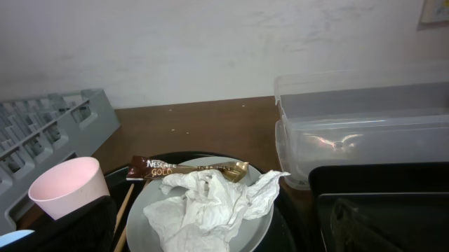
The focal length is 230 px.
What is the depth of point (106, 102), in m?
0.552
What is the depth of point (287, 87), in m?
0.411
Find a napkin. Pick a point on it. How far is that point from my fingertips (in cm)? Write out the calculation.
Where the fingertips would meet: at (221, 208), depth ≈ 9.5 cm
Napkin: at (210, 203), depth ≈ 31.2 cm
Forward = object depth - fingertip depth = 31.2 - 9.5 = 21.7 cm
Right of the fingertips ≈ -1.7 cm
Down from the fingertips ≈ 7.2 cm
Distance = √(forward² + right² + down²) = √(21.7² + (-1.7)² + 7.2²) = 22.9 cm
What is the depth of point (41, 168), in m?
0.372
